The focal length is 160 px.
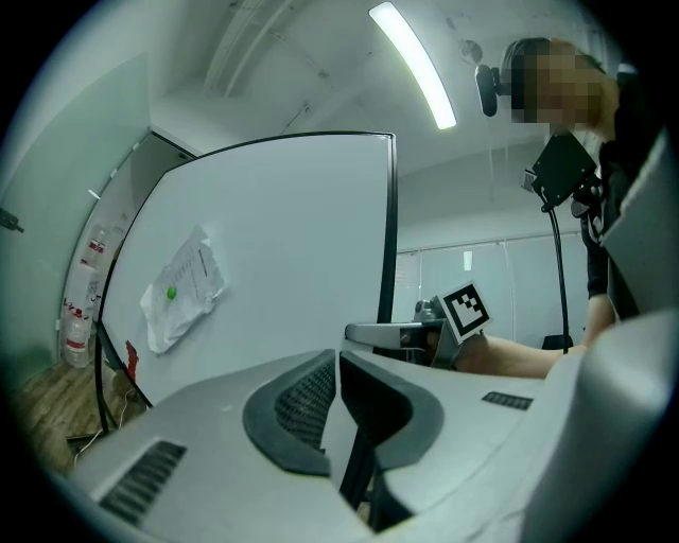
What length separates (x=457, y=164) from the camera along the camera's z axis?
1945mm

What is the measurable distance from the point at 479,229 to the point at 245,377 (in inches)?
100.58

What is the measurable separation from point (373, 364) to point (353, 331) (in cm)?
12.8

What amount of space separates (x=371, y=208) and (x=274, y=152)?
0.351 metres

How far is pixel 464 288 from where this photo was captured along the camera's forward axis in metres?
0.185

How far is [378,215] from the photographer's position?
0.903 feet

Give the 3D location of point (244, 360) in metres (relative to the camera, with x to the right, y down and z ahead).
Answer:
(-0.149, 0.141, 0.211)

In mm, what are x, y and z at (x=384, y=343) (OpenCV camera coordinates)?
(59, 95, 196)

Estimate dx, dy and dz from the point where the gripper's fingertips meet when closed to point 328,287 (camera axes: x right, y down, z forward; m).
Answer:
(-0.025, -0.027, 0.130)

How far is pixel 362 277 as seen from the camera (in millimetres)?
241

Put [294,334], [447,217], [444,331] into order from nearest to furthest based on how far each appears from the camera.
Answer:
[444,331] < [294,334] < [447,217]

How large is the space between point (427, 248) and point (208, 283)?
2421 millimetres

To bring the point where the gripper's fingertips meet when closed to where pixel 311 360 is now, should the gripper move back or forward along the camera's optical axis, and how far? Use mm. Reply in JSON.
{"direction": "back", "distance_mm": 22}

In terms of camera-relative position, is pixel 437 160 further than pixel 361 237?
Yes

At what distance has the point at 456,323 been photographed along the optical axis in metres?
0.170

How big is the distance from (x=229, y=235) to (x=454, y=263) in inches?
91.18

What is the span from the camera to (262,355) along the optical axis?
212mm

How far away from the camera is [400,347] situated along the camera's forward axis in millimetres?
192

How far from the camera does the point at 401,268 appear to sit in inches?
91.06

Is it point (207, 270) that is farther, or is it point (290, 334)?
point (207, 270)

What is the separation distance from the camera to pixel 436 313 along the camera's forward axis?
0.201 m

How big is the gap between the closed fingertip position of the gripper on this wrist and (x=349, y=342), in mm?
112

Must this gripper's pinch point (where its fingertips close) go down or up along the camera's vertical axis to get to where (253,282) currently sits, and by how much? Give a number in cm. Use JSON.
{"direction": "up", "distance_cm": 3.3}

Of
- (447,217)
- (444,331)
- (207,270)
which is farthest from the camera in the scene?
(447,217)

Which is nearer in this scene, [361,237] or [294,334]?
[294,334]

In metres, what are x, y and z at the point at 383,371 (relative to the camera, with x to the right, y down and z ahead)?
(0.023, 0.052, 0.073)

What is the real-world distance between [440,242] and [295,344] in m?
2.377
